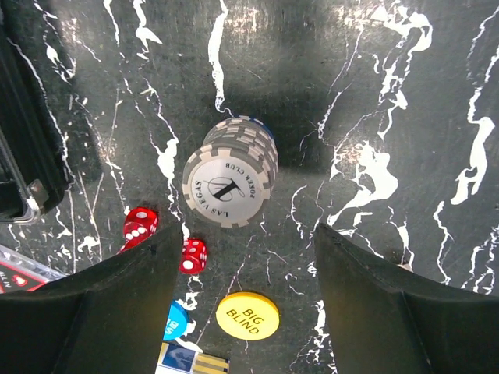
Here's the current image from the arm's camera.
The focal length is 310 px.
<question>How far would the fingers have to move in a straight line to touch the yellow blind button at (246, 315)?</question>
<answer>About 12.1 cm.</answer>
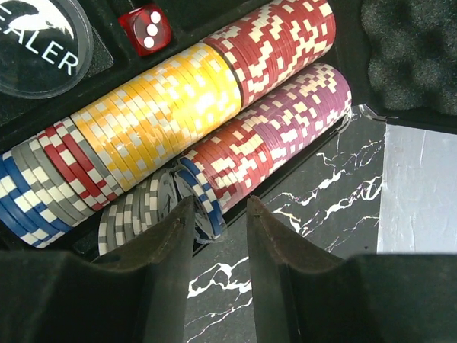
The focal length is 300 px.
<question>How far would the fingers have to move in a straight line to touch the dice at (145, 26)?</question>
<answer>About 8.8 cm.</answer>
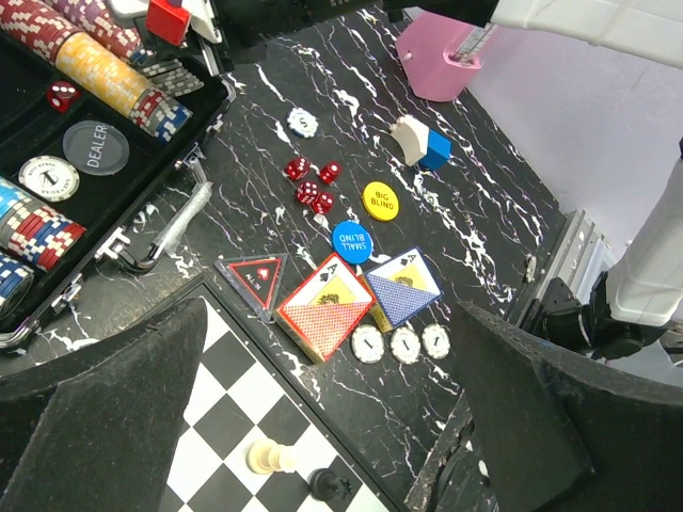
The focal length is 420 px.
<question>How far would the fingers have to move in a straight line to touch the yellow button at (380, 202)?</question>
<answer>About 36.9 cm.</answer>
